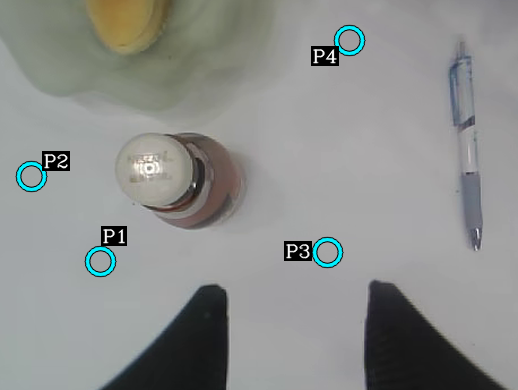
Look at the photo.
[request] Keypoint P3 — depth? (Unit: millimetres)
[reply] roughly 400 millimeters
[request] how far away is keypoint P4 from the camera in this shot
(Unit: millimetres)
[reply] roughly 404 millimeters
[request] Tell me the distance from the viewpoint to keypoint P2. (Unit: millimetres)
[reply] roughly 414 millimeters
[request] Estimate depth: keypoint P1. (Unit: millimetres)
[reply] roughly 409 millimeters
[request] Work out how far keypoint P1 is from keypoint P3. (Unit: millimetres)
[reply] roughly 163 millimeters
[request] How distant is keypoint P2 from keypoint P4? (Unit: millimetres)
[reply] roughly 253 millimeters
